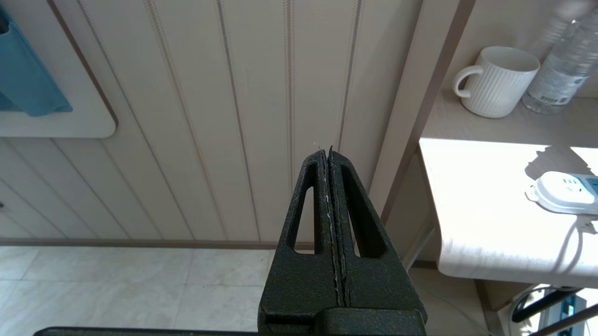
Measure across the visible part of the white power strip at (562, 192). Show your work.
True span: about 5.8 cm
Edges: (560, 213), (564, 173)
Span in pixels = sqrt((564 - 560)^2 + (213 - 173)^2) = 40 px
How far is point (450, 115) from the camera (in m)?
0.55
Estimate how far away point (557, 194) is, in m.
0.41
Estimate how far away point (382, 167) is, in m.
0.71
